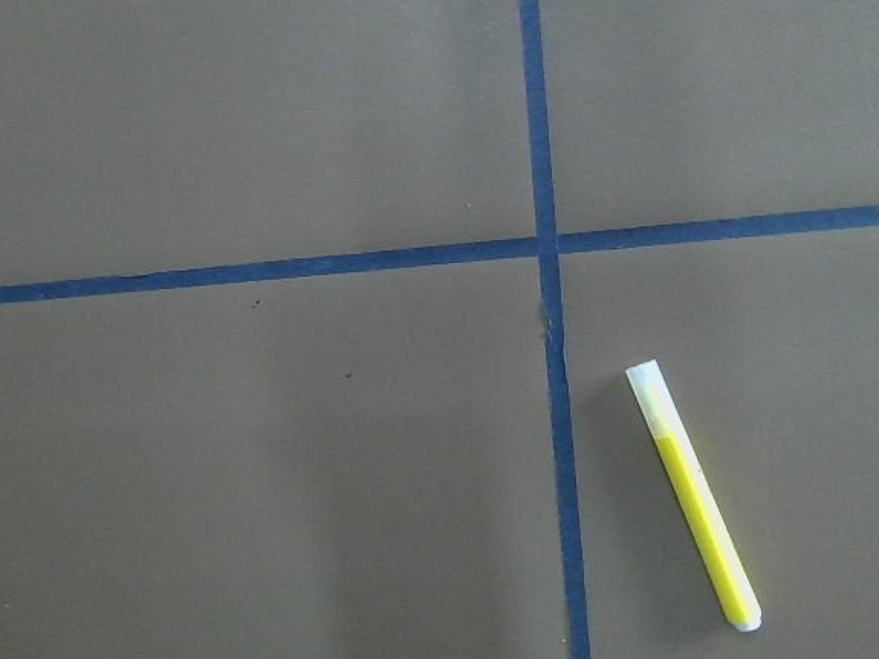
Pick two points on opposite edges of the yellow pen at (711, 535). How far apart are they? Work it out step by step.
Actual size ≈ 13.4 cm
Edge pixels: (641, 364), (750, 630)
Size in pixels = sqrt((750 - 641)^2 + (630 - 364)^2) = 287 px
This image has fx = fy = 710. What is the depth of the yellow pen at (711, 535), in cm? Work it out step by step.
Distance = focal length * actual size / size in pixels = 710 * 13.4 / 287 = 33.1 cm
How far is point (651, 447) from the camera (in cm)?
35.2
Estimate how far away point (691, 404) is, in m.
0.351
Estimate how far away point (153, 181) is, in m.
0.399
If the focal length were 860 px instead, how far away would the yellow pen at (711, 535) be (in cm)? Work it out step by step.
Distance = focal length * actual size / size in pixels = 860 * 13.4 / 287 = 40.2 cm
